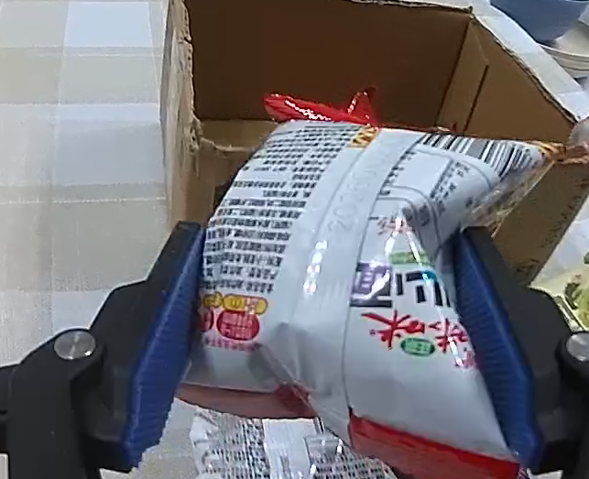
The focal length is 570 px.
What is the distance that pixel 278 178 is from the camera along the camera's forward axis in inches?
4.75

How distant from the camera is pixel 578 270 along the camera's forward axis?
1.415 feet

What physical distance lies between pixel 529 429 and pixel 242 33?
0.390 m

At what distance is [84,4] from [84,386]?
59.6 centimetres

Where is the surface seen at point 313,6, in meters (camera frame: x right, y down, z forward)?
(0.013, -0.172, 0.399)

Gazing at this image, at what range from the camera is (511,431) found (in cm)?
7.9

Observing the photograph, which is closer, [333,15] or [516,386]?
[516,386]

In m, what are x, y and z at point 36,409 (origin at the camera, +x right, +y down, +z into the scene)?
(-0.035, 0.025, 0.071)

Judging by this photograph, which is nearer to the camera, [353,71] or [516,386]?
[516,386]

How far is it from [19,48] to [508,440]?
552 millimetres

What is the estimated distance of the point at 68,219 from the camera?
0.379 metres

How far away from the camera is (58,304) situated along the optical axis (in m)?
0.335

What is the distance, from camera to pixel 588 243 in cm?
46.0

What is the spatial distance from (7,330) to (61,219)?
96 millimetres

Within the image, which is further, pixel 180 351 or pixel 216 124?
pixel 216 124

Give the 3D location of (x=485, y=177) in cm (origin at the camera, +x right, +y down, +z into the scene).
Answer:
(4.0, -1.2, 11.5)

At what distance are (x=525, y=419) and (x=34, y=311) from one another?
1.042 feet

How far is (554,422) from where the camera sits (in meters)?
0.072

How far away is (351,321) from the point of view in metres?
0.099

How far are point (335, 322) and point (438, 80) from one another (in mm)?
412

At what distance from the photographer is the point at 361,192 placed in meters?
0.113
